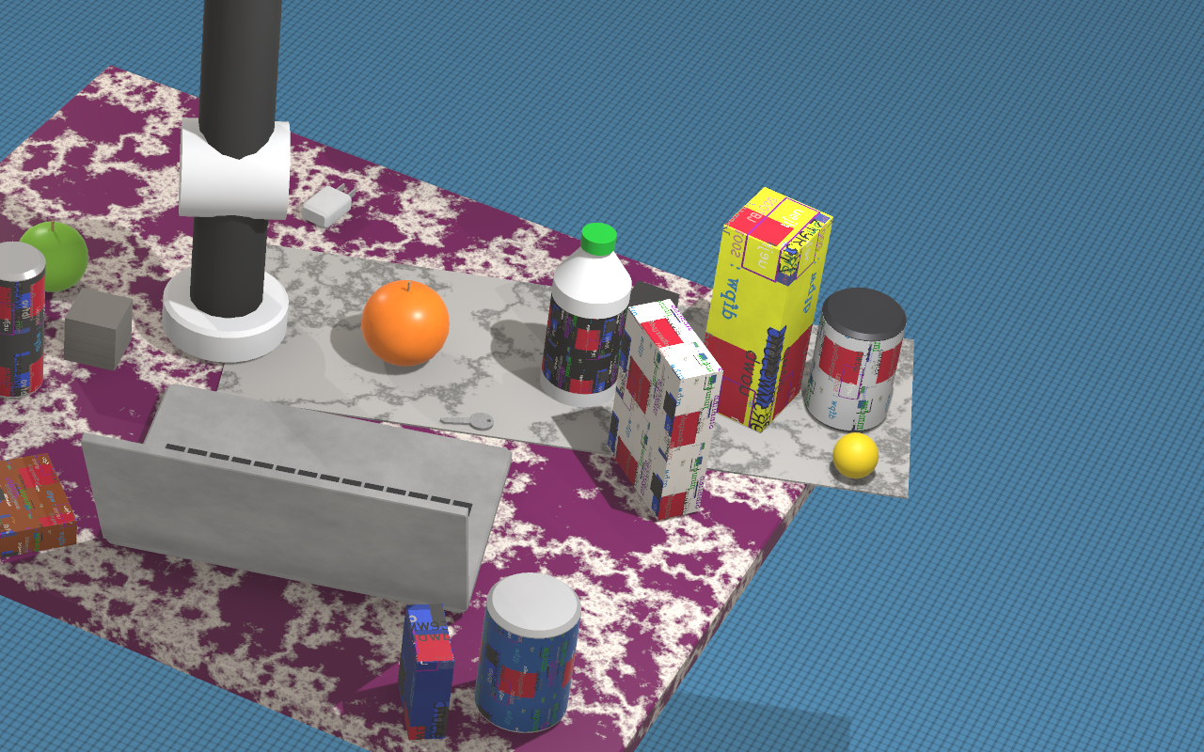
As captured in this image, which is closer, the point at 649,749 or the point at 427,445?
the point at 427,445

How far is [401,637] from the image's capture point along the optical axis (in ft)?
9.395

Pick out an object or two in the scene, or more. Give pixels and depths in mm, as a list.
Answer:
- block [98, 329]: 3060 mm
- ball [855, 455]: 3056 mm

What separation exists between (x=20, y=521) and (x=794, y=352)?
691 mm

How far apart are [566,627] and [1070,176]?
236.0 centimetres

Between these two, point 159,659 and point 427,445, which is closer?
point 159,659

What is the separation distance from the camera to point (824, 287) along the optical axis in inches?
184.24

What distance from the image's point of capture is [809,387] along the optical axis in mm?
3134

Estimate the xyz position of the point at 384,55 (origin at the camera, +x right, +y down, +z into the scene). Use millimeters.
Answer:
(-305, -448, 4985)

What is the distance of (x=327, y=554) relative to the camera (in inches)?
111.81

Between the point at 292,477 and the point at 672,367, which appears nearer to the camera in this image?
the point at 292,477

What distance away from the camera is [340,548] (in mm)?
2825

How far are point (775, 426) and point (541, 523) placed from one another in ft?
0.840

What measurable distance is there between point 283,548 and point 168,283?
38.2 centimetres

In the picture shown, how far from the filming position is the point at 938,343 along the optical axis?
461.2 centimetres

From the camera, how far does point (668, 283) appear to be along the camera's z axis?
128.92 inches

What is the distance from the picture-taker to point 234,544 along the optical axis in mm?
2861

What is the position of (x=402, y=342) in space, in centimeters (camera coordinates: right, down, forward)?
(-17.3, -2.9, 308.8)
